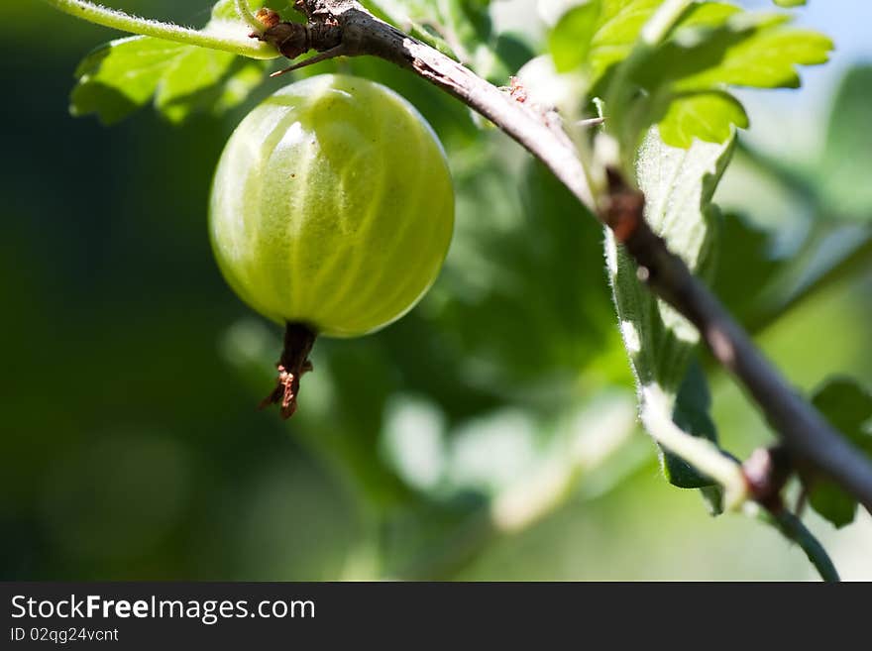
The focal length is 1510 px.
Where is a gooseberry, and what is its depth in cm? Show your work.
Position in the image: (331, 205)
Edges: (304, 369), (346, 77)
Size in the image = sqrt((346 - 304)**2 + (369 - 77)**2) = 295 px
Physical size ~ 2.1 cm
Distance = focal length * physical size / size in the image = 1510 * 2.1 / 295 = 10.7 cm
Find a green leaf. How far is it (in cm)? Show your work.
Position in the image: (656, 318)
Edges: (668, 476), (674, 149)
Size in the image = sqrt((674 - 668)**2 + (476 - 149)**2) = 327 px
Physical size ~ 2.3 cm
Distance = focal length * physical size / size in the image = 1510 * 2.3 / 327 = 10.6 cm
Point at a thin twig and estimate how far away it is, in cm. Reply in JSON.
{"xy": [799, 538], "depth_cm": 10.3}
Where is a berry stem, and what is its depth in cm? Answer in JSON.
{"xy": [291, 368], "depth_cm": 11.3}
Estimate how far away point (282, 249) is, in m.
0.108
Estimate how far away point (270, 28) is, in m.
0.104
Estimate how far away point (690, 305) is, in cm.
8.3
